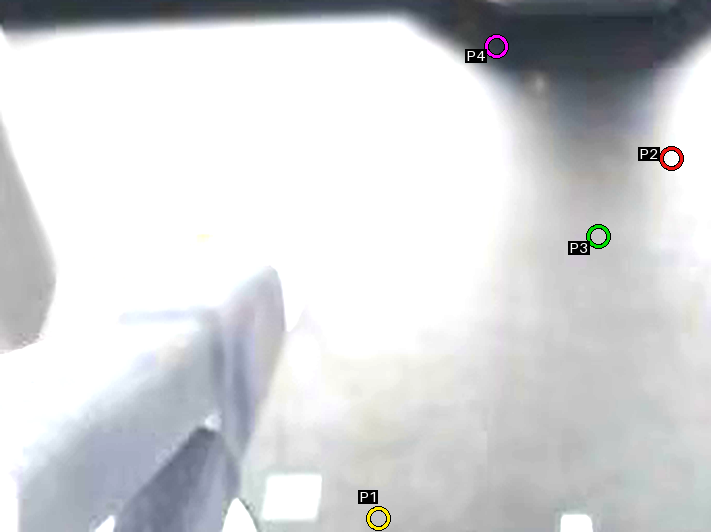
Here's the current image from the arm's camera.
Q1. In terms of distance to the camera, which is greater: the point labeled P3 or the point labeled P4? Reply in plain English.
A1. In this photo, of the point labeled P3 and the point labeled P4, the more distant one is the point labeled P4.

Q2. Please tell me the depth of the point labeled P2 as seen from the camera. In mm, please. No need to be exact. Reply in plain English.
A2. The point labeled P2 sits 588 millimeters from the camera.

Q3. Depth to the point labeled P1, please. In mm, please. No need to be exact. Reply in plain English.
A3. The camera sees the point labeled P1 at a depth of 488 millimeters.

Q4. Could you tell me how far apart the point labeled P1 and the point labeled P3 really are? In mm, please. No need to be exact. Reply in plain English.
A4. The actual distance between the point labeled P1 and the point labeled P3 is close to 161 millimeters.

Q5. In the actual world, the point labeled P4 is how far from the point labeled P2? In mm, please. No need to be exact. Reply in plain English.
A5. The estimated distance from the point labeled P2 to the point labeled P4 is 118 millimeters.

